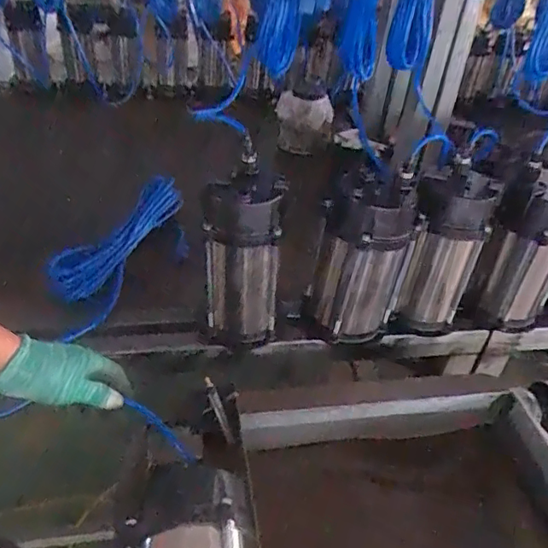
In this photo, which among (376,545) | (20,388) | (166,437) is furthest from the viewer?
(376,545)

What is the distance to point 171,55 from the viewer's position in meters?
1.372

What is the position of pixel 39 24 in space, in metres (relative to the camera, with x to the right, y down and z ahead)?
(-0.605, -0.644, 1.359)

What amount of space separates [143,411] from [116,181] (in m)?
1.036

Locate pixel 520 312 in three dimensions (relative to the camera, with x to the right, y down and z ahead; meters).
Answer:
(0.435, 0.069, 0.930)

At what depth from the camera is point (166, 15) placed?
1252mm

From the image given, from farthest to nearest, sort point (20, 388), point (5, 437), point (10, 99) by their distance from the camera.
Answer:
point (10, 99) → point (5, 437) → point (20, 388)

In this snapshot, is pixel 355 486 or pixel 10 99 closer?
pixel 355 486

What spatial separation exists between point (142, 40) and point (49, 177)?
450 millimetres

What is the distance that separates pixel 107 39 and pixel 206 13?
0.324m

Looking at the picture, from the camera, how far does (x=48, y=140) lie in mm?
1486

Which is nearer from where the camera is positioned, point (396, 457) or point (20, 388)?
point (20, 388)

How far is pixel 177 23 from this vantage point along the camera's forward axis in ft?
4.121

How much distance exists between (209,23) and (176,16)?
3.83 inches

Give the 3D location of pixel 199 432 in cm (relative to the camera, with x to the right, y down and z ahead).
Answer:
(-9.6, 20.4, 68.0)

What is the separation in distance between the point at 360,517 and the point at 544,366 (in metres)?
1.377

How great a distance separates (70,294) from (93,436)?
42.8 cm

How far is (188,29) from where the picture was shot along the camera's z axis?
1.263 metres

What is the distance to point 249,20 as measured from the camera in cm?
126.7

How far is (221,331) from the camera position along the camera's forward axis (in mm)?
812

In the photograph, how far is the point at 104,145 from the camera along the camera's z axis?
5.011ft

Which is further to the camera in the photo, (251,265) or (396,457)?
(396,457)

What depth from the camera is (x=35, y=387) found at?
1.780 ft
